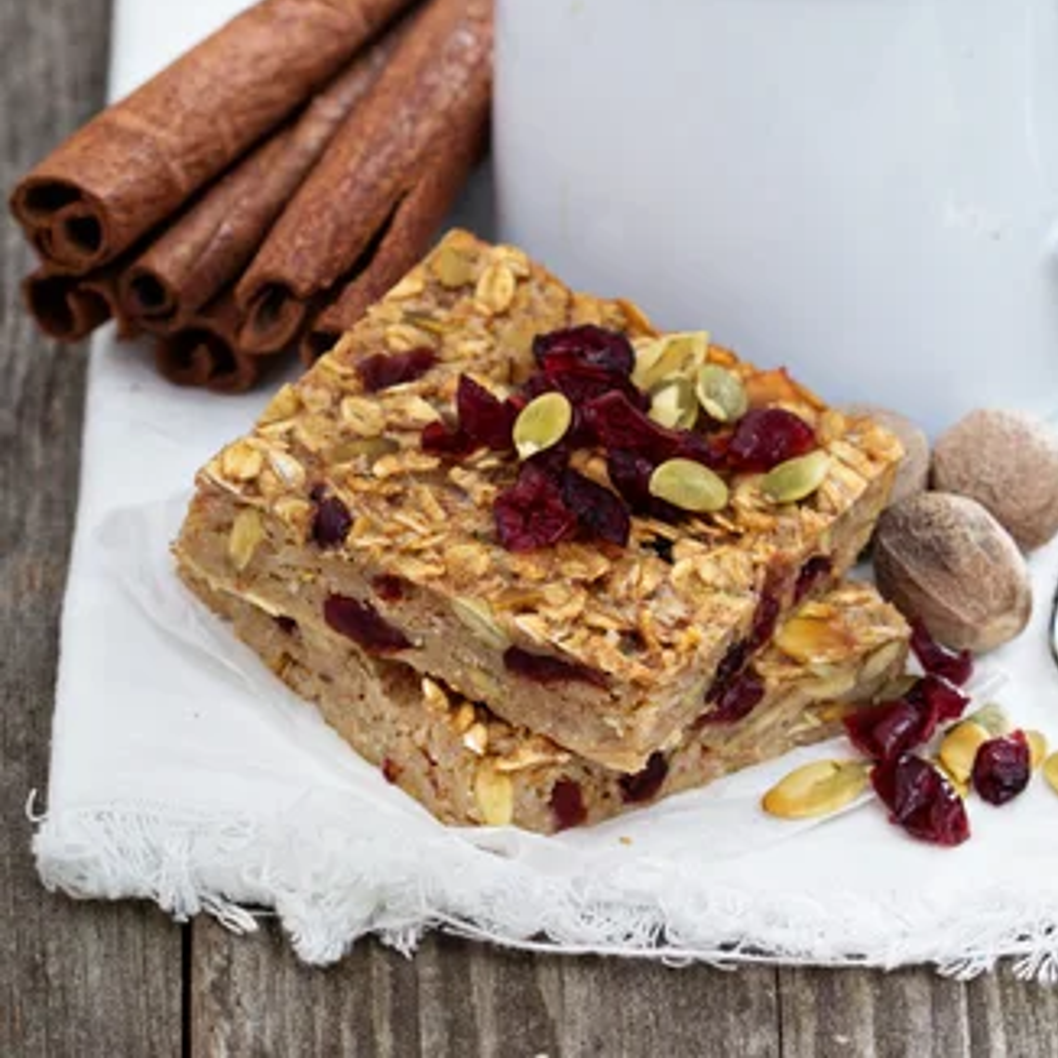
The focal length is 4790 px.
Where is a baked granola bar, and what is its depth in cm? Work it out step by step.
Position in the image: (533, 764)
Endpoints: (274, 673), (903, 666)
Span in the image = sqrt((903 - 274)^2 + (673 - 666)^2) = 629 px
Real span ≈ 7.5 cm
Distance from the camera = focal length * real span / span in the image = 4790 * 7.5 / 629 = 57.1 cm
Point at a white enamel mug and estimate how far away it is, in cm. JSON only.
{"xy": [842, 56], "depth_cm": 59.6}
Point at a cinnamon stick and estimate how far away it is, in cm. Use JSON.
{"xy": [384, 157], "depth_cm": 65.5}
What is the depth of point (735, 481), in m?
0.580
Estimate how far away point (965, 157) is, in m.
0.607
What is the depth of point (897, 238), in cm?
61.0
